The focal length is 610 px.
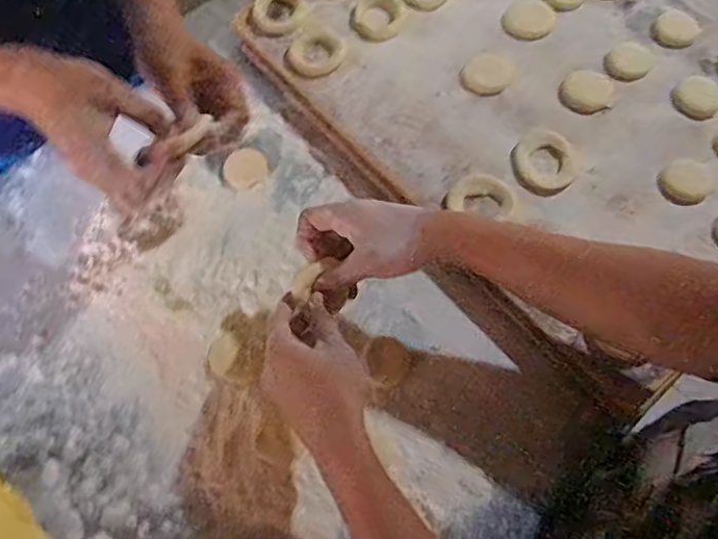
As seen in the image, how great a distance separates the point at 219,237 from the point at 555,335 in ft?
1.154

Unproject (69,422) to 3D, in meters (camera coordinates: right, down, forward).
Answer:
(-0.270, 0.143, 0.566)

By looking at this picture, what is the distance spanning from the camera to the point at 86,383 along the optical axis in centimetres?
58.3

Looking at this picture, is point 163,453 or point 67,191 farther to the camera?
point 67,191

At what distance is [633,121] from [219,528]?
1.914 feet

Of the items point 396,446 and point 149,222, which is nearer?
point 396,446

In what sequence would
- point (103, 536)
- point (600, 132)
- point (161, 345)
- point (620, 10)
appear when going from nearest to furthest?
point (103, 536)
point (161, 345)
point (600, 132)
point (620, 10)

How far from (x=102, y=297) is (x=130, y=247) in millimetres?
58

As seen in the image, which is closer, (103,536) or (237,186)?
(103,536)

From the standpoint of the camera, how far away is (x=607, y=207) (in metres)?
0.621

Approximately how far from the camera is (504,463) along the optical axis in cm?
54.2

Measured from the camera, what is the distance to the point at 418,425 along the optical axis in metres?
0.560

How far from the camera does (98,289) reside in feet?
2.023

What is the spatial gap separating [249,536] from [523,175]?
1.430 ft

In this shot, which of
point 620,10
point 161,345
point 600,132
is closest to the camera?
point 161,345

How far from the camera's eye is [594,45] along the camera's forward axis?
0.705 meters

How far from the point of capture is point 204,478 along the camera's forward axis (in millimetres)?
544

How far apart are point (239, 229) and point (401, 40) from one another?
29.5 cm

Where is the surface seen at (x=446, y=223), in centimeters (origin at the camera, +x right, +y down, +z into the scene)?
(7.2, -3.8, 49.6)

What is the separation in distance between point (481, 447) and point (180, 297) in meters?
0.321

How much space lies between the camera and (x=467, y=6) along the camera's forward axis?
0.732 meters

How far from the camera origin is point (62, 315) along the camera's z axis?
61.1 centimetres

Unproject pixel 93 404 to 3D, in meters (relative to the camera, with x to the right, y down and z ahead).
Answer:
(-0.251, 0.127, 0.574)
